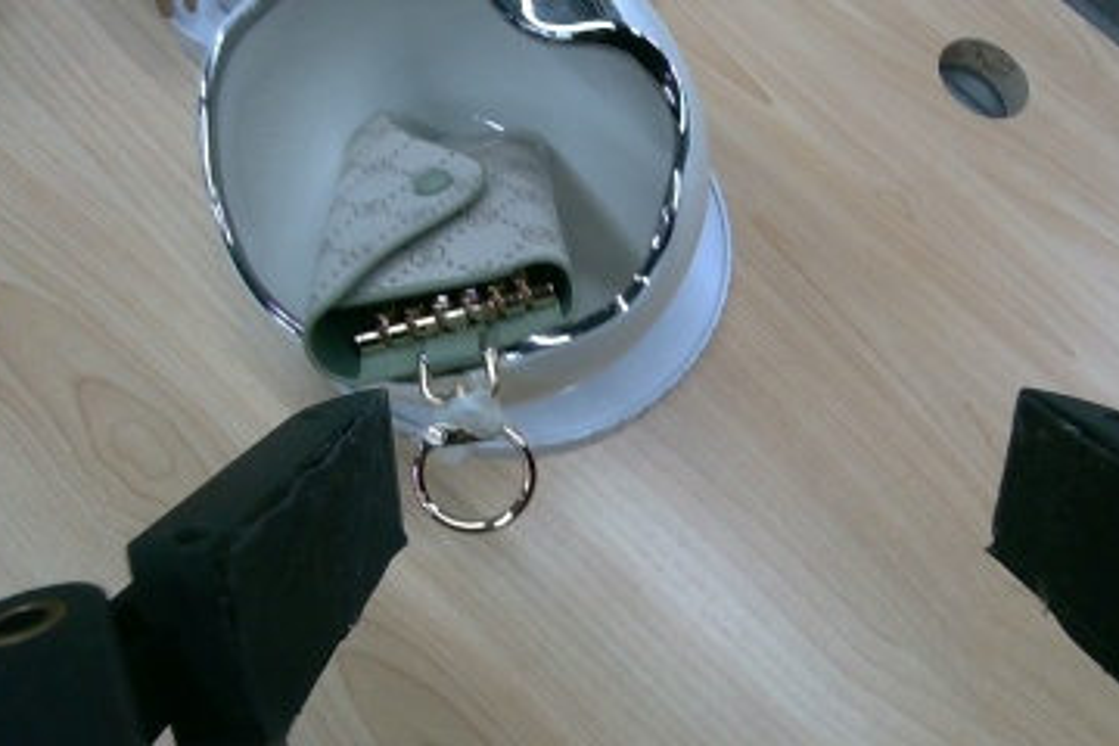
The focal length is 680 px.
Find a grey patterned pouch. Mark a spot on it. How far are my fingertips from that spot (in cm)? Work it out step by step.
Where the fingertips would meet: pixel (692, 411), depth ≈ 11.2 cm
Grey patterned pouch: pixel (439, 265), depth ≈ 15.7 cm
Forward = object depth - fingertip depth = 15.7 - 11.2 = 4.5 cm
Right of the fingertips ≈ -5.5 cm
Down from the fingertips ≈ -3.1 cm
Distance = √(forward² + right² + down²) = √(4.5² + (-5.5)² + (-3.1)²) = 7.8 cm
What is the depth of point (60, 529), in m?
0.21
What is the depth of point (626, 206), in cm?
21.0
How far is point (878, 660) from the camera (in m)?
0.24
